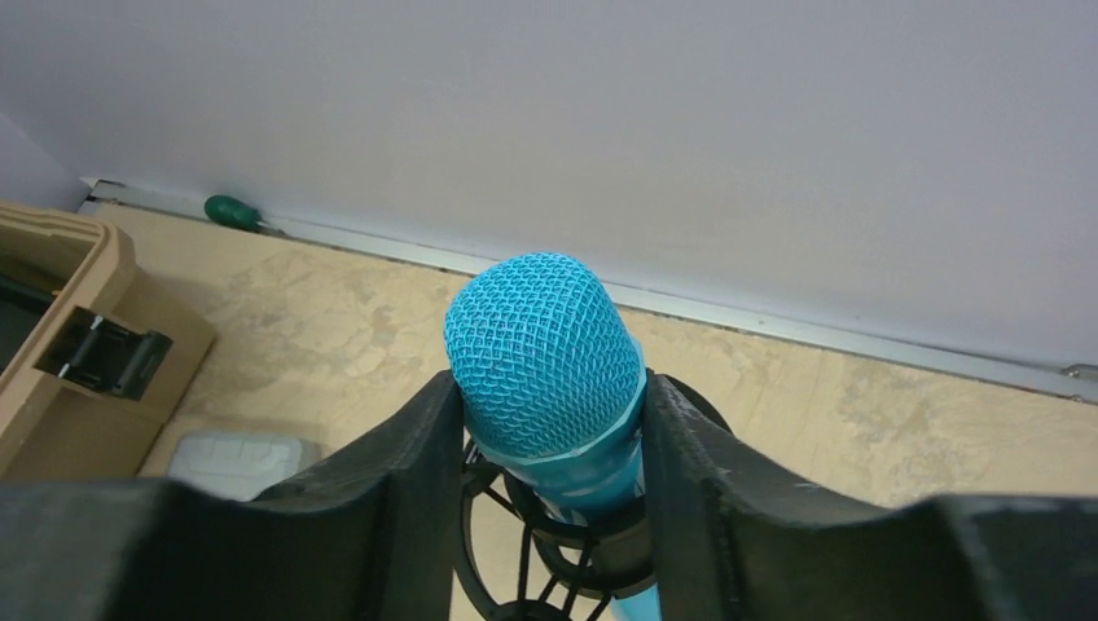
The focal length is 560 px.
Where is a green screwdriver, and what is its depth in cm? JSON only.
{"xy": [231, 214], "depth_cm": 64.2}
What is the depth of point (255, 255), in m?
0.629
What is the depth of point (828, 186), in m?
0.404
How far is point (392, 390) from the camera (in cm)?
55.2
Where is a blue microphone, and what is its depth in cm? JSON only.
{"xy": [547, 361], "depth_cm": 12.6}
